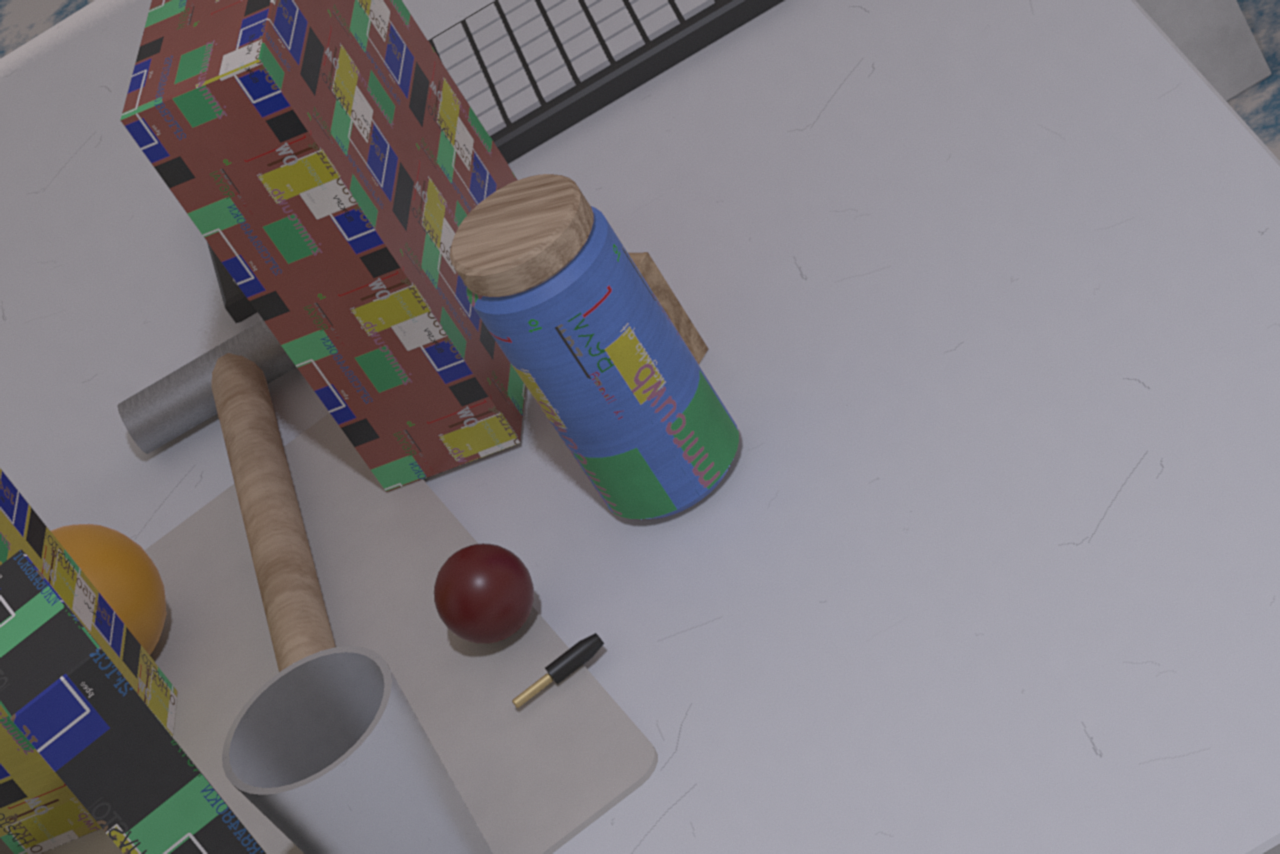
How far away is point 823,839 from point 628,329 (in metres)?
0.24

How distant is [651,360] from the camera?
1.46m

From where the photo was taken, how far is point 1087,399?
4.700 feet

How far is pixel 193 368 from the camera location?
1711 millimetres

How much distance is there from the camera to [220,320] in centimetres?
179.2

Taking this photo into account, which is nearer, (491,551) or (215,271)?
(491,551)

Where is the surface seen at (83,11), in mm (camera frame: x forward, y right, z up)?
(2121, -315, 235)

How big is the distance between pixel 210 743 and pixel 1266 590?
0.46 metres

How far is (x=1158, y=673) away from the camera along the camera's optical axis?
4.274 feet

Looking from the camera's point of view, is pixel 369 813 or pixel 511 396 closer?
pixel 369 813

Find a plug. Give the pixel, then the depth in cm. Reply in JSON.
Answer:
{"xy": [563, 666], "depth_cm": 145.0}

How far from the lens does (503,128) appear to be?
5.800 ft

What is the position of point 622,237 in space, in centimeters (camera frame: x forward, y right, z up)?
(167.5, -0.8, 8.5)

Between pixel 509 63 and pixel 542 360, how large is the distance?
0.38m

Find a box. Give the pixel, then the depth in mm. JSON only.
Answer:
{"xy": [338, 209], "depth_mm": 1514}

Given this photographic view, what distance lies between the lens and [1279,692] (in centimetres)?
126.7

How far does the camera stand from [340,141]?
1.52 metres

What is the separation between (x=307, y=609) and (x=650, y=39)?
1.219 feet

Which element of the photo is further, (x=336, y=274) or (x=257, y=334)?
(x=257, y=334)
